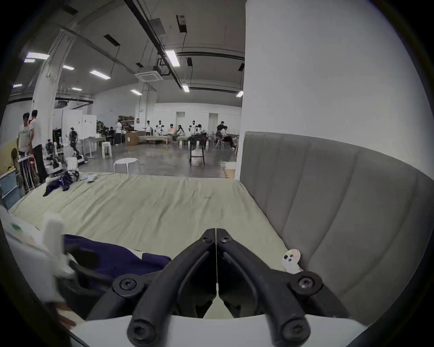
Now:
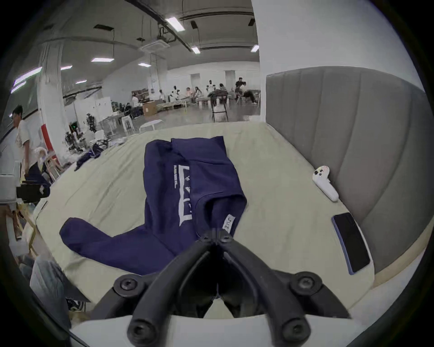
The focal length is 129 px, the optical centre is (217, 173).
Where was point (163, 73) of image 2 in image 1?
[152, 105]
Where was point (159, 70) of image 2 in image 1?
[148, 101]
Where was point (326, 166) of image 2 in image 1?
[297, 250]
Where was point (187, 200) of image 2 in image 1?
hidden
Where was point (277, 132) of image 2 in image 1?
[250, 196]
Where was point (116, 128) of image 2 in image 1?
[95, 150]
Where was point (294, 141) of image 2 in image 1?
[266, 212]
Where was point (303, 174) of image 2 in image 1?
[271, 258]
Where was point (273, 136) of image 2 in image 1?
[245, 202]
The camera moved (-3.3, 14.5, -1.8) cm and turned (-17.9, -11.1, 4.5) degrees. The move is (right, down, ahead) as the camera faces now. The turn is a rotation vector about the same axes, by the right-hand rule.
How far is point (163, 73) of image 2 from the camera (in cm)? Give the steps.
In image 1: (152, 105)
Lens distortion: too large to triangulate
Depth by eye ≈ 625.5 cm
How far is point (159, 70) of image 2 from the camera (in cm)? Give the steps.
In image 1: (148, 101)
Lens distortion: too large to triangulate
Depth by eye ≈ 611.8 cm
